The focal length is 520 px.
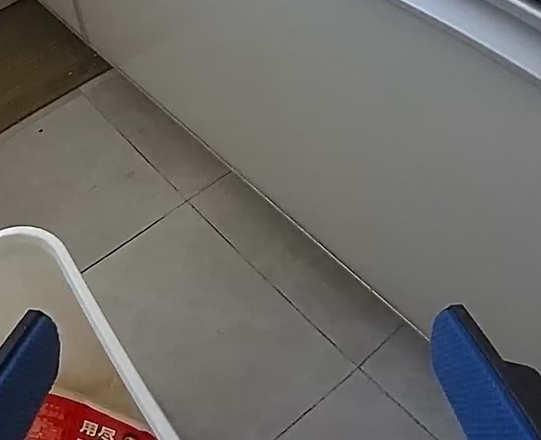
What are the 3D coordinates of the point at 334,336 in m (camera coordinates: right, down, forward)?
(0.069, 0.127, 0.546)

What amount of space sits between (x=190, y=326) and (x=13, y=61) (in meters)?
0.626

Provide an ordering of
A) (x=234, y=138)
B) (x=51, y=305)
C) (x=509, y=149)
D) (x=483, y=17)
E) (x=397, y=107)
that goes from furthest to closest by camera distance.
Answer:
1. (x=234, y=138)
2. (x=51, y=305)
3. (x=397, y=107)
4. (x=509, y=149)
5. (x=483, y=17)

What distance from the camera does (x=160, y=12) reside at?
0.475 m

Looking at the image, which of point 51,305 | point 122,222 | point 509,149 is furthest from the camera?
point 122,222

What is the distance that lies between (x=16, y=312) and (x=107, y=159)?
394 millimetres

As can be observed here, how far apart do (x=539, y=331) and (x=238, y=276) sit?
0.353 m

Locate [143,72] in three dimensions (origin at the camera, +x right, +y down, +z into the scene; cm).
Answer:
(-15.8, -18.3, 60.9)

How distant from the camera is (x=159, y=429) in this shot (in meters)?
0.235

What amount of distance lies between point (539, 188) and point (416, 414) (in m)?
0.322

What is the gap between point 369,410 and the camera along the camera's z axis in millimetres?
497

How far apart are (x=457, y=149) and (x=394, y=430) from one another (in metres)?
0.320

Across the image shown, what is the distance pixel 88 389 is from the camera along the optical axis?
1.422ft

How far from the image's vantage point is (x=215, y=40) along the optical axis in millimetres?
430

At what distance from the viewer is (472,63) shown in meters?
0.242

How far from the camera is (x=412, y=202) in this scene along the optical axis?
0.354 m

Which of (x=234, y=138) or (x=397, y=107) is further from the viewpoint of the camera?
(x=234, y=138)

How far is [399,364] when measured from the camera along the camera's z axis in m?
0.523

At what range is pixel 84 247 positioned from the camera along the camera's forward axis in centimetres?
61.2

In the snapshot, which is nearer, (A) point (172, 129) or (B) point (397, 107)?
(B) point (397, 107)

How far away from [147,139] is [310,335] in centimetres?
36.6

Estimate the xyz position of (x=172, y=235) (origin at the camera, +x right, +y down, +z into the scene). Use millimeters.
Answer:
(-119, 19, 622)

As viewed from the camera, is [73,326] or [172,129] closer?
[73,326]
